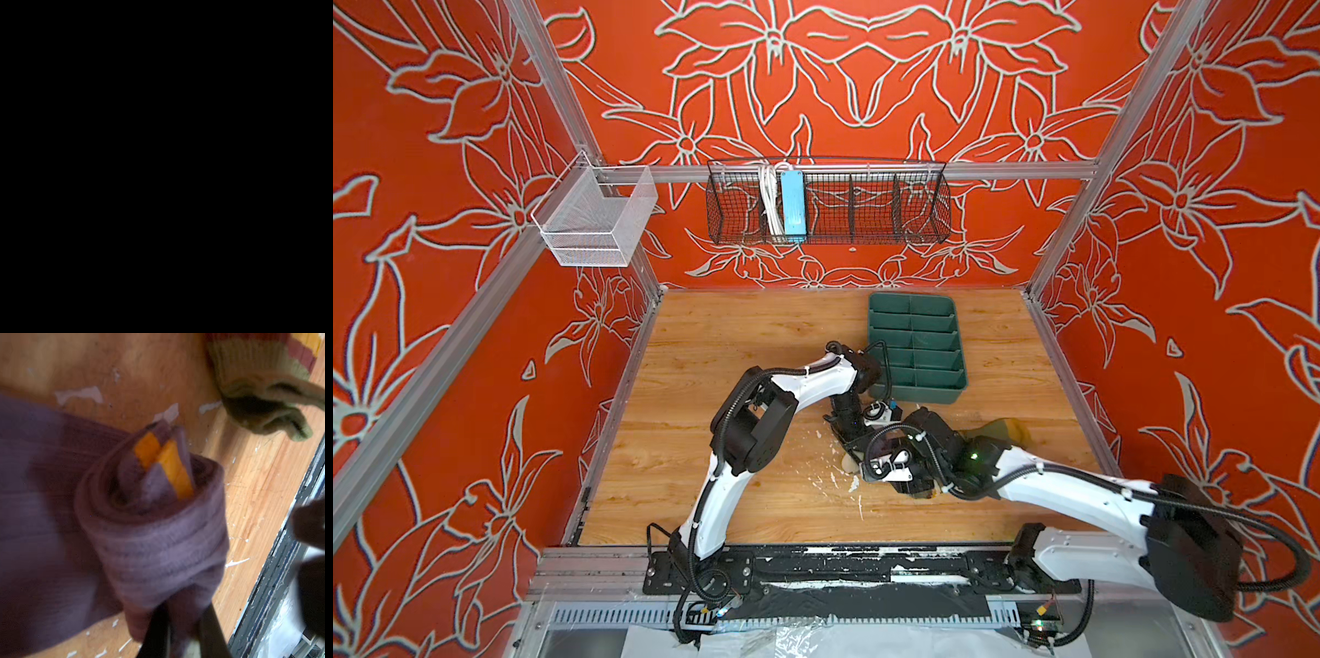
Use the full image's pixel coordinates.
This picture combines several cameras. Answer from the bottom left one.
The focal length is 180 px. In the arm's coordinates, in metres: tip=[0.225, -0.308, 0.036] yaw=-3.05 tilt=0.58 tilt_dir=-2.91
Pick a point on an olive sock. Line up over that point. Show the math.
Olive sock: pixel (264, 389)
Spot straight below the gripper: (158, 566)
Offset right in the picture ≈ 0.031 m
Offset up in the picture ≈ 0.090 m
Picture right, in the arm's axes = (cos(yaw), sin(yaw)) = (cos(-3.05), sin(-3.05)) = (-0.996, -0.091)
Picture up, in the arm's axes = (-sin(yaw), cos(yaw)) = (0.091, -0.996)
Move = offset right * picture right + offset up * picture up = 0.031 * (-0.996, -0.091) + 0.090 * (0.091, -0.996) = (-0.023, -0.092) m
New position = tip + move = (0.225, -0.308) + (-0.023, -0.092) = (0.202, -0.400) m
Distance to move = sqrt((-0.023)^2 + (-0.092)^2) = 0.095 m
Already lined up (within 0.02 m)? 0.095 >= 0.02, so no
